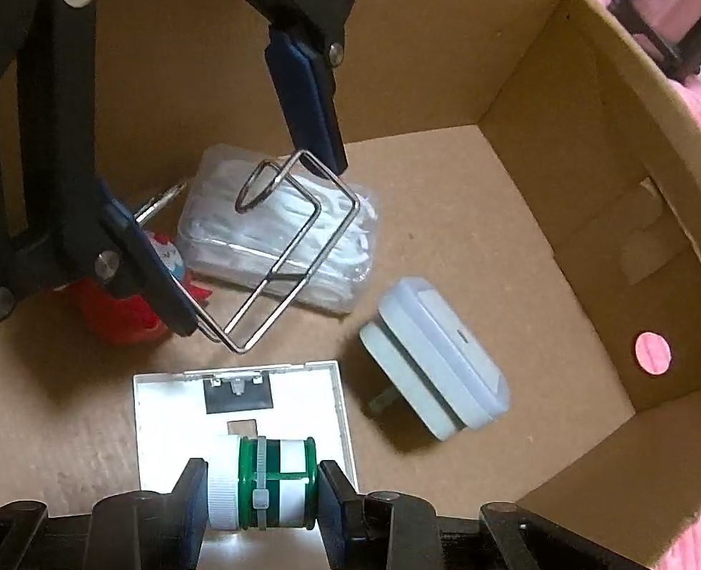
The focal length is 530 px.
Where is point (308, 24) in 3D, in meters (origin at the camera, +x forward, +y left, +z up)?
(0.139, 0.009, 0.073)

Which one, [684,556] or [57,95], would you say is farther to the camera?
[684,556]

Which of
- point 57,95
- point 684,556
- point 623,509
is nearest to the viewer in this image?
point 57,95

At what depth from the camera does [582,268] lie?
27.1 centimetres

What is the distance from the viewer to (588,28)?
0.223m

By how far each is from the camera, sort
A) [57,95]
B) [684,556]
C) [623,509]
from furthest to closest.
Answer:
[684,556] → [623,509] → [57,95]

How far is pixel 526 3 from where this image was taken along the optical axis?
235mm

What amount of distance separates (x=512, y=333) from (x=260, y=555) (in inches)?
6.05

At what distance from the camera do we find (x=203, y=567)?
159mm

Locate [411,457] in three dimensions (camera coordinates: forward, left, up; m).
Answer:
(0.205, -0.026, -0.067)

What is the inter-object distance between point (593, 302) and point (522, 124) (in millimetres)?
103

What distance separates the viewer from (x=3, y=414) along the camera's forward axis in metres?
0.168

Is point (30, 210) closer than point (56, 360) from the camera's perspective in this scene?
Yes

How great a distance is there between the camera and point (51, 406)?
17.6 centimetres

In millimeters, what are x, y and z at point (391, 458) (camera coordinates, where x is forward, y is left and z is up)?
(202, -17, -67)

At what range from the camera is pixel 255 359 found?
0.670 ft

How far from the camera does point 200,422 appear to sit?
182 millimetres

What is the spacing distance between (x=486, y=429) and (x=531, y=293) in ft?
0.262

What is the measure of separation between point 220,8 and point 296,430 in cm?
15.7

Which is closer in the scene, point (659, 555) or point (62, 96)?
point (62, 96)

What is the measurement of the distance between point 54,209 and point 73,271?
1.7 cm

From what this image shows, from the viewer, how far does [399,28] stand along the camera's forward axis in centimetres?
22.3

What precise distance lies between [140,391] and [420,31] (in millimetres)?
198
